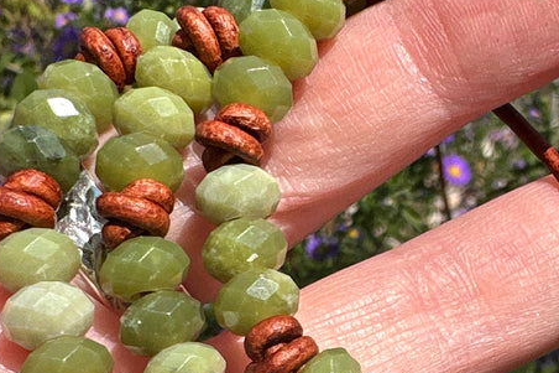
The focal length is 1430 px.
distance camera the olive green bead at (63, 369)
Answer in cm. Roughly 16.3 centimetres.
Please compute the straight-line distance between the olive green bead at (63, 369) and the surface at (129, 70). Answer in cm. Roughly 4.4 centimetres.
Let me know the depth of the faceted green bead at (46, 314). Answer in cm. Roughly 16.6 centimetres.
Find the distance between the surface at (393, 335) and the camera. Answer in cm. Roughly 18.8 centimetres.
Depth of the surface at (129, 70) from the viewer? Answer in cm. Roughly 18.4 centimetres.
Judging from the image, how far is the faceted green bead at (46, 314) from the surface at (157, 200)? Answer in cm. Roughly 1.9 centimetres.
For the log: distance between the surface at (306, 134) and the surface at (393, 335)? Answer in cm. Roughly 2.9 centimetres.
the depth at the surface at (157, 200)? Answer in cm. Roughly 17.2 centimetres.
